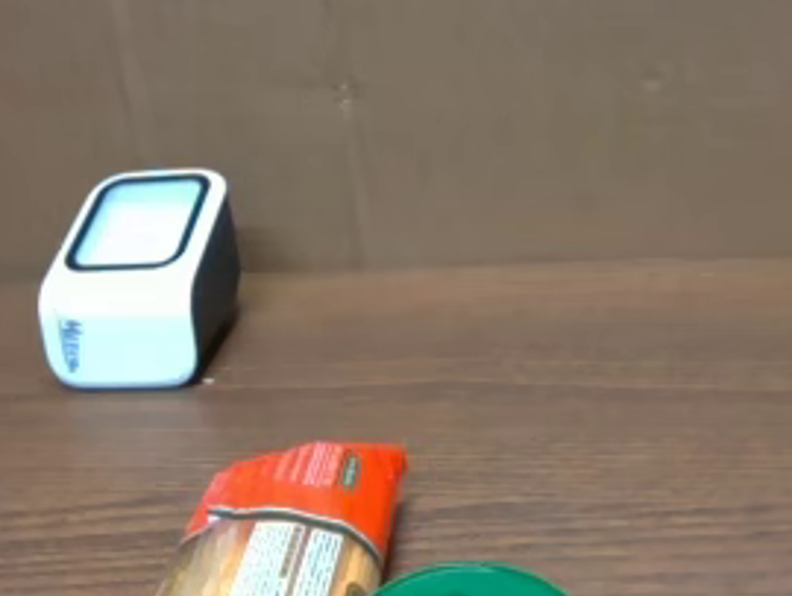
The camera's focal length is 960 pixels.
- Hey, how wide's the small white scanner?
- ~109 millimeters
